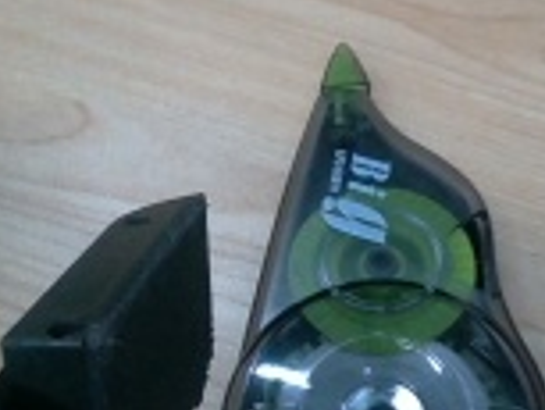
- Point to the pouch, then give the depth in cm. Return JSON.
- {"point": null, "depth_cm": null}
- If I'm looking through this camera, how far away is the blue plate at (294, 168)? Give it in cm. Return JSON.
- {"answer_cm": null}
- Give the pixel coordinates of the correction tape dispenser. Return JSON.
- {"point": [386, 397]}
